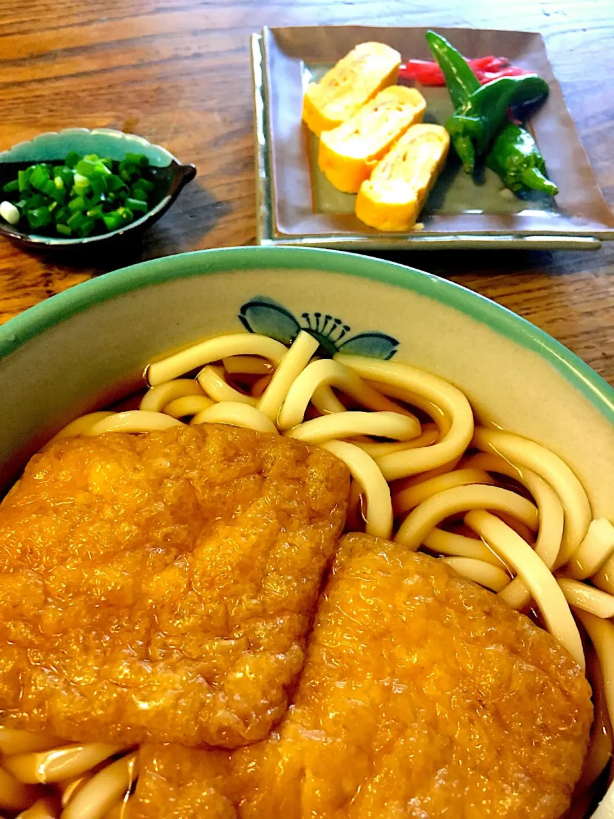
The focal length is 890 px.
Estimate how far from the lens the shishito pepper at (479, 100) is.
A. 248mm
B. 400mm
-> B
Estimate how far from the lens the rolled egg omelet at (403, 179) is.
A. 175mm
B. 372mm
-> B
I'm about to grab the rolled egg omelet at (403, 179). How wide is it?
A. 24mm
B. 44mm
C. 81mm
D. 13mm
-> A
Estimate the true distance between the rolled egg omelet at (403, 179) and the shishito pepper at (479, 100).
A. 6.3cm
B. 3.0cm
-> A
